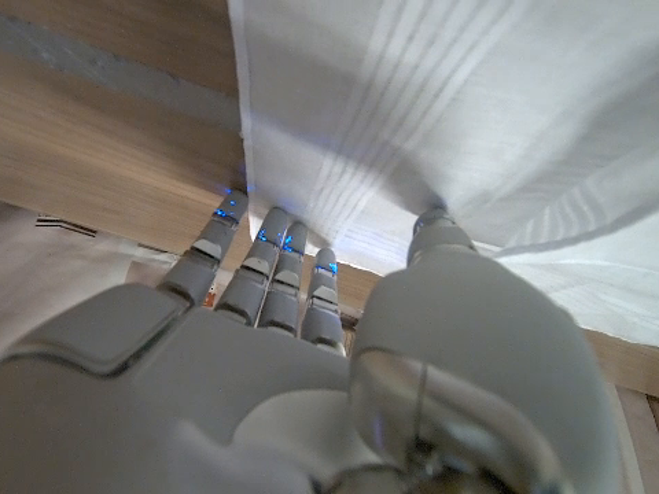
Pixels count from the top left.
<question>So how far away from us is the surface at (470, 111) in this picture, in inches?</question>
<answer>I'd estimate 4.0 inches.</answer>
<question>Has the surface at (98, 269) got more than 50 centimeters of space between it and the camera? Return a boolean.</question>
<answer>False</answer>
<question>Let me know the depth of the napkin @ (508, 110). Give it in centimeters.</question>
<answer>Its depth is about 10.0 centimeters.</answer>
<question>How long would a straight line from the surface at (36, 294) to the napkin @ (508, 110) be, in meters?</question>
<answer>About 0.407 meters, straight-line.</answer>
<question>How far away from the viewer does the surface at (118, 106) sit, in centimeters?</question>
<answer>12.9 centimeters, roughly.</answer>
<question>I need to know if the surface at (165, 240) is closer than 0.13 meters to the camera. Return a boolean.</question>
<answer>False</answer>
